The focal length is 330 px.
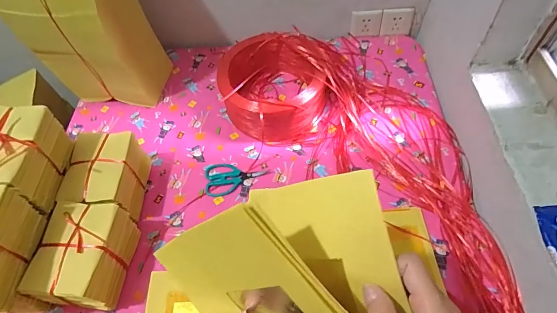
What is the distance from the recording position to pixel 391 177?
2.462 ft

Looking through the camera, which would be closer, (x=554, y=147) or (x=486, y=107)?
(x=554, y=147)

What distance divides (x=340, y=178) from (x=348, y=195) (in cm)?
1.6

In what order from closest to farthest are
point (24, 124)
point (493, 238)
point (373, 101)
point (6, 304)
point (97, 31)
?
1. point (6, 304)
2. point (24, 124)
3. point (493, 238)
4. point (97, 31)
5. point (373, 101)

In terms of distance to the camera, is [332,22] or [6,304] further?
[332,22]

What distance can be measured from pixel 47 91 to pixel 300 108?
82.9 centimetres

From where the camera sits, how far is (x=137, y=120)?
89.5 centimetres

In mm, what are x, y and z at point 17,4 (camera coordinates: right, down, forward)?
(-514, -300, 658)

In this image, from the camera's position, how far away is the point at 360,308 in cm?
28.9

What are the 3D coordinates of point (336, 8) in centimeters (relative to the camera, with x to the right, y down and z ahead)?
(16.0, -40.5, 91.6)

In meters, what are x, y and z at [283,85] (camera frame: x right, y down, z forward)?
(0.014, -0.201, 0.943)

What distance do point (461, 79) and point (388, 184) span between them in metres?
0.300

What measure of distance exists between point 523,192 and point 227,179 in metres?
0.581

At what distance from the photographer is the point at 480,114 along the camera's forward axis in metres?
0.703

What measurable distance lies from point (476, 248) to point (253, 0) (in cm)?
73.5

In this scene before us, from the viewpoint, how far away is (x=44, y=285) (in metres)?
0.563

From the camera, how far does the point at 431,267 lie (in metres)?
0.634

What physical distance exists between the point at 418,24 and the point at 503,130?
476mm

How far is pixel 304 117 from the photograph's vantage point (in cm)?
81.0

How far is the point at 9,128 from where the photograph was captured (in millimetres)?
575

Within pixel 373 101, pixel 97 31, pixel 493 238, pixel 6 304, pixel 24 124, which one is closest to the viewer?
pixel 6 304

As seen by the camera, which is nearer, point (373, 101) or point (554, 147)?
point (554, 147)

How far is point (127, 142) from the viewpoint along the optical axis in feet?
2.278
